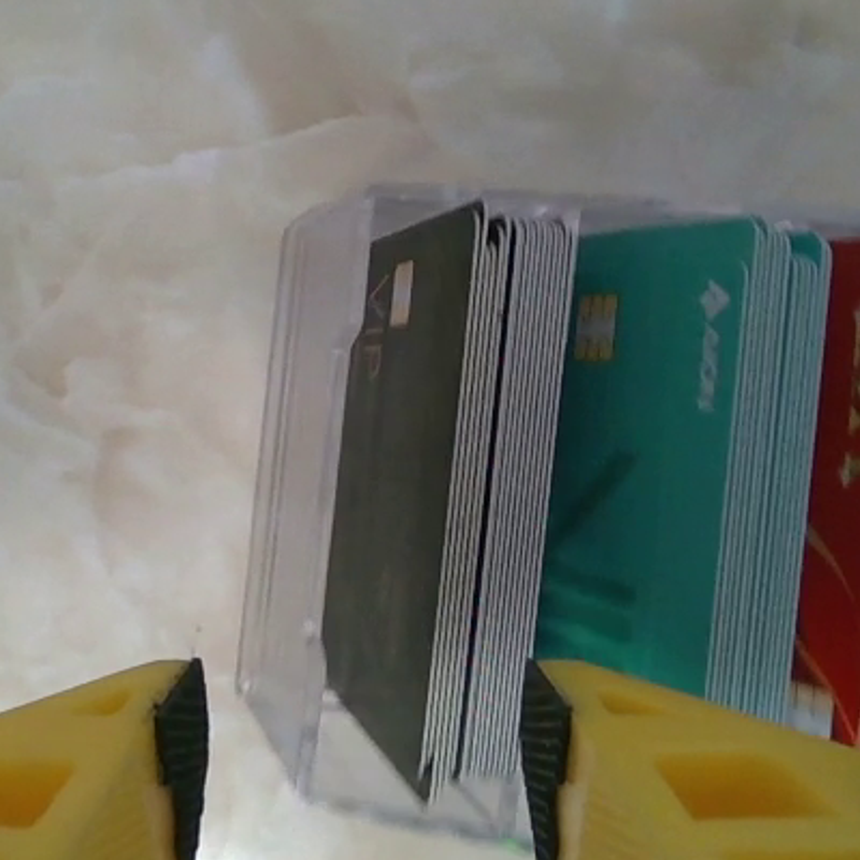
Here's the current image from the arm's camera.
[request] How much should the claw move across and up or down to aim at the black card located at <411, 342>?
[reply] 8 mm to the right / 17 mm up
